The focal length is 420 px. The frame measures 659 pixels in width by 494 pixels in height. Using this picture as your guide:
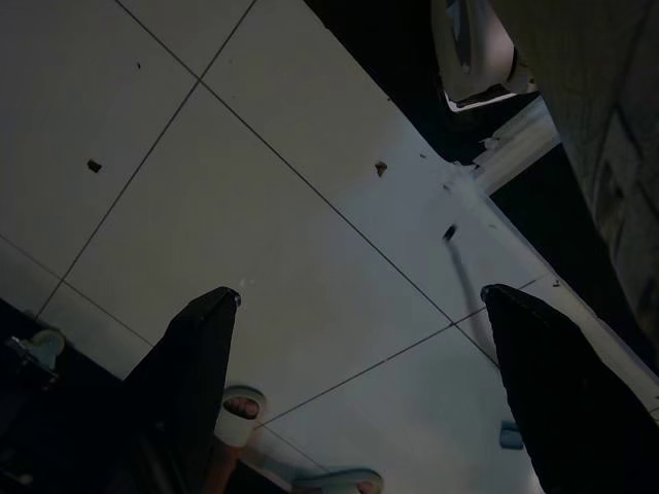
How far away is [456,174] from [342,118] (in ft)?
0.562

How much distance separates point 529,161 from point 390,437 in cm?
62.2

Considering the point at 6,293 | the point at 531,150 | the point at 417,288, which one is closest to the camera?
the point at 531,150

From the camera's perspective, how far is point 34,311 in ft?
3.065

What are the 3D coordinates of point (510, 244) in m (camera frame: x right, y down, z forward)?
(0.254, -0.002, 0.601)

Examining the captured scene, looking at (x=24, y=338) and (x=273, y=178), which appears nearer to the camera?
(x=273, y=178)

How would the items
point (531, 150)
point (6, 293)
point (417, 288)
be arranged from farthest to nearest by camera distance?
1. point (6, 293)
2. point (417, 288)
3. point (531, 150)

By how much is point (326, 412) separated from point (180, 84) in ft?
2.216

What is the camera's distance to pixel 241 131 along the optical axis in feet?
1.974

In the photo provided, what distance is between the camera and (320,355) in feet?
2.654

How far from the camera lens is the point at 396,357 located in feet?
2.538

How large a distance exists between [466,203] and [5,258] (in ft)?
3.076

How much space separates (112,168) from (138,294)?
0.862ft

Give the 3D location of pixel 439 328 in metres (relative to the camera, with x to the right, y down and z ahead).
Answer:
(0.181, 0.142, 0.719)

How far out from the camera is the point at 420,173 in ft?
1.893

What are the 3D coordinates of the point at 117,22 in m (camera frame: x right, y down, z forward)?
(-0.297, -0.308, 0.571)

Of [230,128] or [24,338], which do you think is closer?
[230,128]

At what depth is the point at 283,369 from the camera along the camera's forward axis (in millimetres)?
845

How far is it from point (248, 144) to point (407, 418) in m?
0.605

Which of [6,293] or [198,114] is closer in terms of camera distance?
[198,114]

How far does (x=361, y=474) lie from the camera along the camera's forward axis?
0.940 meters

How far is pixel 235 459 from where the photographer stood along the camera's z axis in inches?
37.60

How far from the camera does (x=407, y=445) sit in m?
0.866
